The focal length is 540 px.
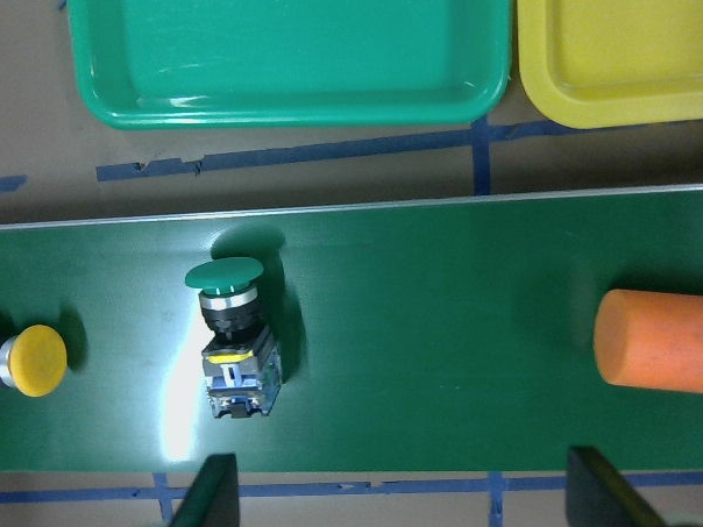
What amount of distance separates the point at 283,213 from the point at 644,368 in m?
0.19

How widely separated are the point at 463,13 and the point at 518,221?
0.13 meters

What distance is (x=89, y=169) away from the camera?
36.1cm

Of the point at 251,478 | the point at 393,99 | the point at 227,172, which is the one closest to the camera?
the point at 393,99

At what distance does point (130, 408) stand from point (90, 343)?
4.4cm

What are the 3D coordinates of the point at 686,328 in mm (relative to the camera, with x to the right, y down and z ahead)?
(154, 30, 246)

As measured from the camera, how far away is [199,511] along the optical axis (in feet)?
0.38

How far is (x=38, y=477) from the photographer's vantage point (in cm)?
42.1

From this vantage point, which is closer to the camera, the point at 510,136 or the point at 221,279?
the point at 221,279

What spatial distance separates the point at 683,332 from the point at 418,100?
0.18m

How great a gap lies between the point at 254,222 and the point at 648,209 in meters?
0.20

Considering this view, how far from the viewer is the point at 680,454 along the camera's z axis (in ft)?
0.93

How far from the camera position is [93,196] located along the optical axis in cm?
36.4

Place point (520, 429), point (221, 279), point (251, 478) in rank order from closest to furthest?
point (221, 279) → point (520, 429) → point (251, 478)

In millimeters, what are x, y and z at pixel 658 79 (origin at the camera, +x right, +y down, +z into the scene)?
(177, -106, 309)

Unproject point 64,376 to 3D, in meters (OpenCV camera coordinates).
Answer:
(-0.167, 0.066, 0.316)

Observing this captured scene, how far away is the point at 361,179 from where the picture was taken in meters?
0.34

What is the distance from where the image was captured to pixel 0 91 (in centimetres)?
35.6

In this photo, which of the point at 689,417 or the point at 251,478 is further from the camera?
the point at 251,478

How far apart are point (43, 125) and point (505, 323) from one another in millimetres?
317

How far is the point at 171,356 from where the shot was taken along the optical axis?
1.003 feet

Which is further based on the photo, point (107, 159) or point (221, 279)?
point (107, 159)

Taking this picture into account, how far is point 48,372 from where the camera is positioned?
0.30 meters
